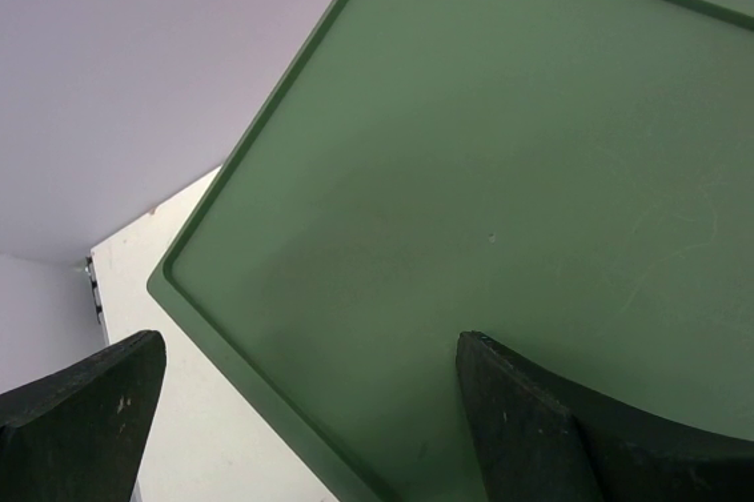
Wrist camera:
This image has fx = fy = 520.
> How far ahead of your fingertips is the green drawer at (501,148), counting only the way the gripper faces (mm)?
47 mm along the approach axis.
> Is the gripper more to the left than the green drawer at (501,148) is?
Yes.
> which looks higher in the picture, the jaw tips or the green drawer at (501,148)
In the picture, the green drawer at (501,148) appears higher than the jaw tips.
